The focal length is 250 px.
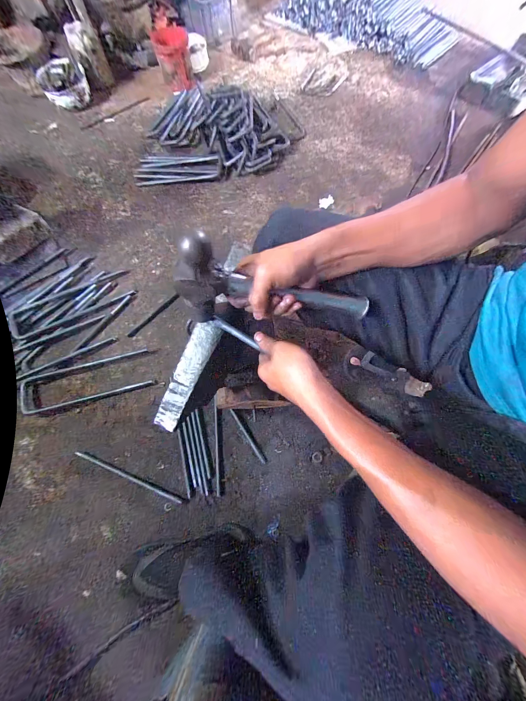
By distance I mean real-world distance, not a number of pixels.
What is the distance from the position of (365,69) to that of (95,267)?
5.096 ft

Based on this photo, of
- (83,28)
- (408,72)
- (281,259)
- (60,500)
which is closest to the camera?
(281,259)

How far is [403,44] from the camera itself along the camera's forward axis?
3.948ft

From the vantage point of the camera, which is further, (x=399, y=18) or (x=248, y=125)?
(x=399, y=18)

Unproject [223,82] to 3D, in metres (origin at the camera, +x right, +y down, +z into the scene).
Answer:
(-0.188, -1.278, 1.188)

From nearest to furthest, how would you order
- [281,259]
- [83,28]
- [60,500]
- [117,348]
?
[281,259], [60,500], [117,348], [83,28]

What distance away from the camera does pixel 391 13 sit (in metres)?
1.21

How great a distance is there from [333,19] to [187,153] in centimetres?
108.5

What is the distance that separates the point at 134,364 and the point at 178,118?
111.5 cm

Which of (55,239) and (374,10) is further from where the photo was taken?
(374,10)

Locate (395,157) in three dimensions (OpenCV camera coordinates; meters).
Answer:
(0.524, -0.766, 0.991)

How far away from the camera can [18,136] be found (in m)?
1.39

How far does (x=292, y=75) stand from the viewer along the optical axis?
123.0 cm

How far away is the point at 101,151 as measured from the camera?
1.10m

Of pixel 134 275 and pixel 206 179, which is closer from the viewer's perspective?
pixel 134 275

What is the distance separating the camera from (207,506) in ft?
1.89

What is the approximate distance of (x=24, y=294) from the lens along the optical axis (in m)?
0.80

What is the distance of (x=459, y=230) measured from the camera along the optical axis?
0.982 feet

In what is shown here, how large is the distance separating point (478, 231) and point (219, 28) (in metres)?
1.82

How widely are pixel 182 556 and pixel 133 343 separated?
555 mm

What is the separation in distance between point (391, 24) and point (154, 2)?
1180mm

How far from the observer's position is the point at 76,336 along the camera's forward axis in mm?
751

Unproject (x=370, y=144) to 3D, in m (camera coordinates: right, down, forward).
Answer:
(0.444, -0.852, 1.034)
